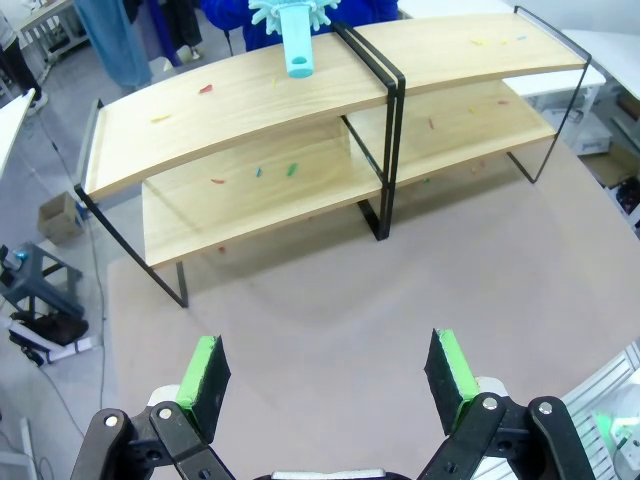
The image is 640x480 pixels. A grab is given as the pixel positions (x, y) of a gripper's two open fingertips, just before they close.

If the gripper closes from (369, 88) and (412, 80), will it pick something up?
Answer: No

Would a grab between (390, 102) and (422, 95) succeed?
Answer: No

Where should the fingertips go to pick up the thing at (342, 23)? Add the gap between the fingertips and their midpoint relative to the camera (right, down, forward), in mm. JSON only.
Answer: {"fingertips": [[345, 60], [384, 51]], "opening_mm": 59, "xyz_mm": [61, -262, 453]}

